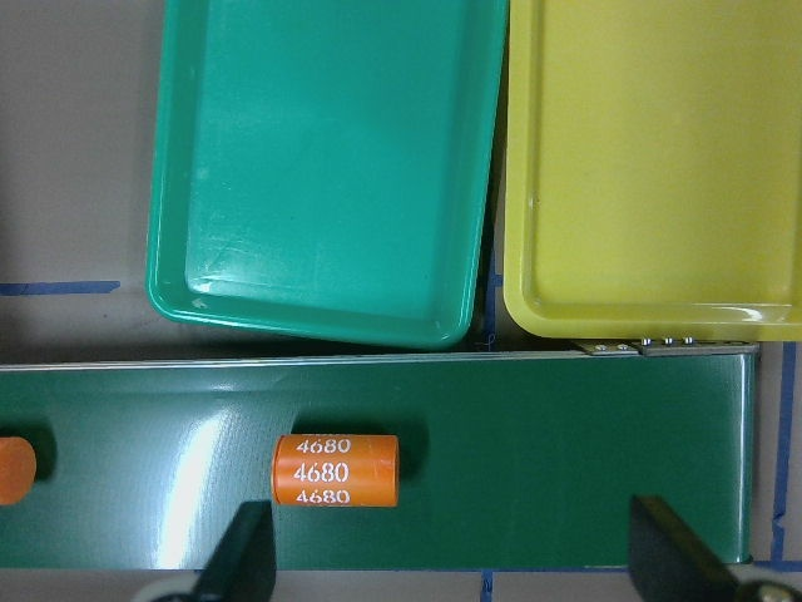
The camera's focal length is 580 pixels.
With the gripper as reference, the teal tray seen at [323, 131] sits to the left.
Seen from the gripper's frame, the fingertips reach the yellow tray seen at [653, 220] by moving 18.1 cm to the right, 8.8 cm up and 30.4 cm forward.
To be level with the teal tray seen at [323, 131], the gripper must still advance 31.5 cm.
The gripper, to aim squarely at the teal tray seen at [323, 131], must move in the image up.
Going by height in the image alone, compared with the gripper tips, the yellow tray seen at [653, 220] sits higher.
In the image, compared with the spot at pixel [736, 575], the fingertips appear higher.
